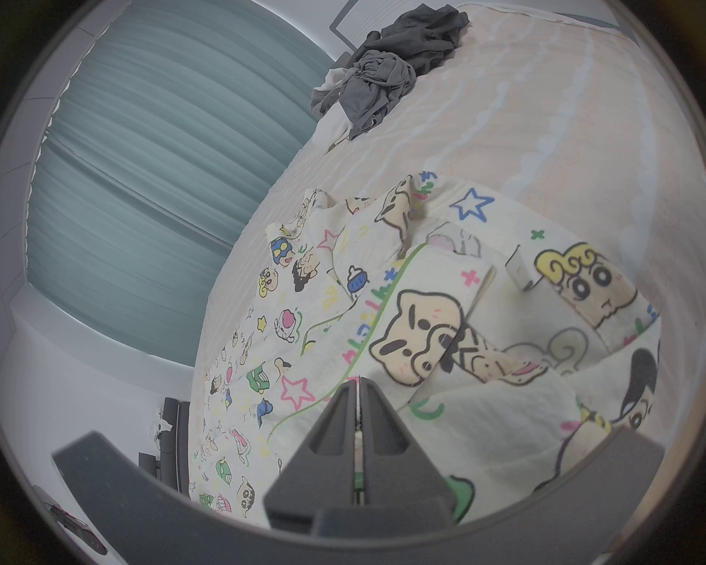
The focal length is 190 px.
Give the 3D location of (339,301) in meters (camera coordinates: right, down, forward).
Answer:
(-0.011, 0.017, 0.166)

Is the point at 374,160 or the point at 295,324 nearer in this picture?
the point at 295,324

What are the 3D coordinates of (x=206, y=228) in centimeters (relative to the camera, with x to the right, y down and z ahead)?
(-113.5, -41.9, 122.1)

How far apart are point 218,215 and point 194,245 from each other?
1.065 feet

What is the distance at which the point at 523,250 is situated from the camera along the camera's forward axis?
0.069 meters

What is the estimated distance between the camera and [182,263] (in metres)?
1.256

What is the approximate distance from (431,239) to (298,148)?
1.552 metres

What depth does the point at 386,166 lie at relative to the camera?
7.92 inches

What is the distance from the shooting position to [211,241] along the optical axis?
128.9 cm

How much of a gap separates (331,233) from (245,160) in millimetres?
1462

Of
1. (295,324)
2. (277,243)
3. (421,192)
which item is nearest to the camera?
(421,192)

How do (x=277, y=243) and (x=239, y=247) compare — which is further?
(x=239, y=247)

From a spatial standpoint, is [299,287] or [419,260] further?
[299,287]

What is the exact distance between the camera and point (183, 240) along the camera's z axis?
117.8 cm

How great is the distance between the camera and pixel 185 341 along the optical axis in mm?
1620

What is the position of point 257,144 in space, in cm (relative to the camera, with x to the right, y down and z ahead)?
(-67.9, -98.5, 108.8)

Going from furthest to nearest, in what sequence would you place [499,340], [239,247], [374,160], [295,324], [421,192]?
[239,247] > [374,160] > [295,324] > [421,192] > [499,340]

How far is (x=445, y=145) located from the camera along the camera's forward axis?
0.147 m

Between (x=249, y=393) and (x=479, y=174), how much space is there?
327 millimetres

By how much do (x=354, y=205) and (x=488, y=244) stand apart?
0.430ft

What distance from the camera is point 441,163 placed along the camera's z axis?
0.141 m

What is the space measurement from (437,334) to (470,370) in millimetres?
23

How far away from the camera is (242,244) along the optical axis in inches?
32.63
